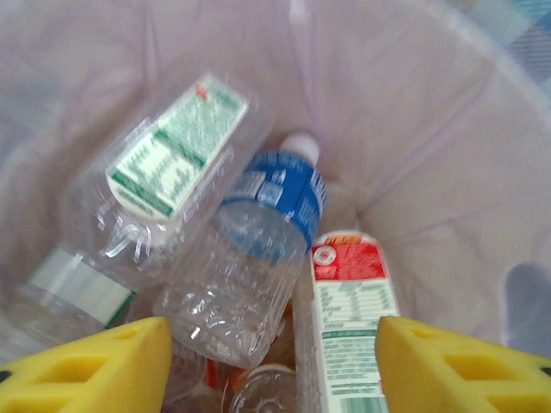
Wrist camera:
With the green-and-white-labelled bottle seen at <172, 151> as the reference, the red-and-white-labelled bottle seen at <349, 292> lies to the right in the picture.
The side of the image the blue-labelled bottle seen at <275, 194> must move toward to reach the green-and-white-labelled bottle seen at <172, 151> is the left.
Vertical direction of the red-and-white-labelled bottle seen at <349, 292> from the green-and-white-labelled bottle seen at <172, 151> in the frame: down
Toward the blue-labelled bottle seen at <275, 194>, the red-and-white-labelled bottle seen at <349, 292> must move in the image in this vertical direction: up.
